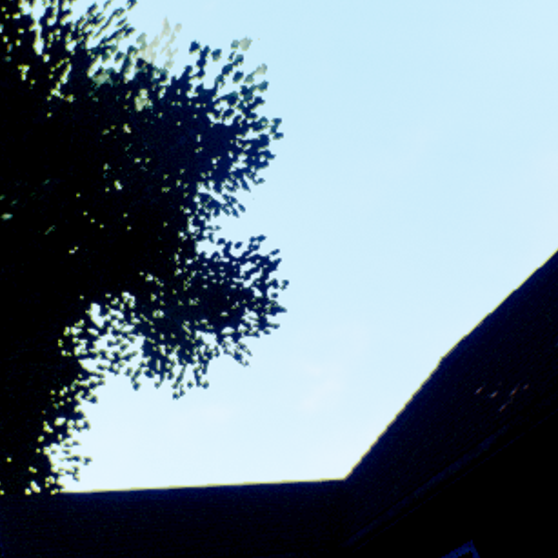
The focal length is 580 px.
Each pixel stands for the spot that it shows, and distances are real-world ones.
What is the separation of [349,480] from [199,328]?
624 centimetres

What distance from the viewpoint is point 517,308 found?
1258 centimetres

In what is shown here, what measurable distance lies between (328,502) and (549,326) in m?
6.23

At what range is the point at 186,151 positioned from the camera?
17.2m

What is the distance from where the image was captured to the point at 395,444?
12.7 m

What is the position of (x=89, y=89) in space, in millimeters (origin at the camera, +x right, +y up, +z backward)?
(-6271, 6244, -18525)

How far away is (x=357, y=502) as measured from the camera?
38.0 feet

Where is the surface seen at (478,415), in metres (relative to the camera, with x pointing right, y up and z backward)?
(2.95, -2.02, -9.02)

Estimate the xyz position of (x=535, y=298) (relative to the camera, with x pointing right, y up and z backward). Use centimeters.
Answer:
(494, -37, -1175)

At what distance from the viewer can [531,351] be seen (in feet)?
30.2

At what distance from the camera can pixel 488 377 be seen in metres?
10.3

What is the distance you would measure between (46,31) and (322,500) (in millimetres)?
14558

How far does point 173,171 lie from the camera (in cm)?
1683

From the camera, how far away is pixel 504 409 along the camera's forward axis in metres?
8.19

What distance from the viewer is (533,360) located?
8755mm
